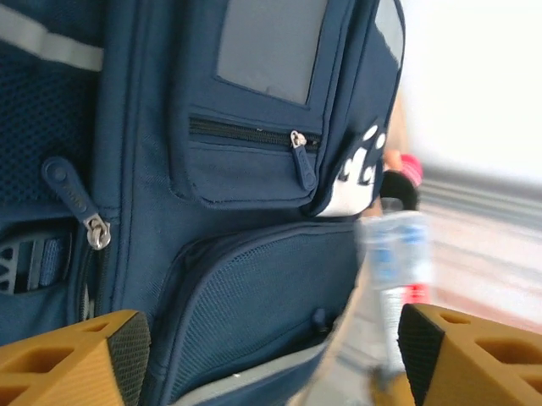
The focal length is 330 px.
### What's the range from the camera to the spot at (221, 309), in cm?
19.2 centimetres or so.

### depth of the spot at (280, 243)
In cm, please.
Maybe 21.6 centimetres.

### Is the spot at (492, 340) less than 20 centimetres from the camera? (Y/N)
Y

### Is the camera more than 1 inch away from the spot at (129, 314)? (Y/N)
Y

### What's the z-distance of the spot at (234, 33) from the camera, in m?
About 0.160 metres from the camera.

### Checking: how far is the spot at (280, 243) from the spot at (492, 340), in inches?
roughly 6.0 inches

